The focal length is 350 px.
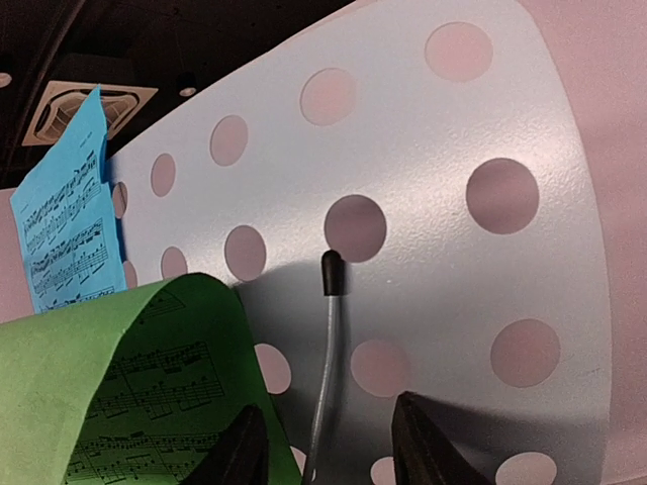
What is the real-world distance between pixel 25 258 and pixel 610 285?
39.1 centimetres

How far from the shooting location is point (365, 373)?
0.317ft

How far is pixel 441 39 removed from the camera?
80 mm

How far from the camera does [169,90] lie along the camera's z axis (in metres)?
2.614

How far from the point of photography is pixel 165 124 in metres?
0.139

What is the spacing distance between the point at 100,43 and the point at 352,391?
3.072 metres

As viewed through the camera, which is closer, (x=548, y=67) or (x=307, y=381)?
(x=548, y=67)

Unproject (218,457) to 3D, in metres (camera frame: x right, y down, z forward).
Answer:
(-0.024, 0.048, 0.064)

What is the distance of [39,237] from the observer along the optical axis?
8.68 inches

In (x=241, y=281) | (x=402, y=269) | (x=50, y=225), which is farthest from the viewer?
(x=50, y=225)

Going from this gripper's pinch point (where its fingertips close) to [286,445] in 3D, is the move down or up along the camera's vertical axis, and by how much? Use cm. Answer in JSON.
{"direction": "down", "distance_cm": 2.4}

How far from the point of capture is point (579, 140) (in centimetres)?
6.5

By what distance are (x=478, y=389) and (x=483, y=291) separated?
0.027 metres

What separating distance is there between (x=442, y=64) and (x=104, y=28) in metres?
3.129

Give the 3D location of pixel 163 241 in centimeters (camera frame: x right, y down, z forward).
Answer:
(-7.2, 0.1, 14.1)

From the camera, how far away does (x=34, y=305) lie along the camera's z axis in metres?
0.238

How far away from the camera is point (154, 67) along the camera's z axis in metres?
2.439

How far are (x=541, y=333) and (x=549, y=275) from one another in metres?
0.015

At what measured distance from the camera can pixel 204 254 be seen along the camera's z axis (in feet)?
0.417

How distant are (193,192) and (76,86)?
102.04 inches

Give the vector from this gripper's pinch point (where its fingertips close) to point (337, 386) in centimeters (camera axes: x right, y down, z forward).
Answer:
(0.2, -0.6, 0.9)

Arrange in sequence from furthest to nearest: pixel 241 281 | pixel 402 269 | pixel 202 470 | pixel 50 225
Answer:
pixel 50 225 > pixel 241 281 > pixel 402 269 > pixel 202 470

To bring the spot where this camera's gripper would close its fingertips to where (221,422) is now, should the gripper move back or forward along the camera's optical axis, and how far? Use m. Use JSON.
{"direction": "forward", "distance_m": 0.021}

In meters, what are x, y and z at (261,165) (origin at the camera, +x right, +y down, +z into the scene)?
(-0.021, -0.025, 0.112)

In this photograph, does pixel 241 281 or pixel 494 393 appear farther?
pixel 241 281

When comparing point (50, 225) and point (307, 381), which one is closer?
point (307, 381)

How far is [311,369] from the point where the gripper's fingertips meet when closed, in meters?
0.017
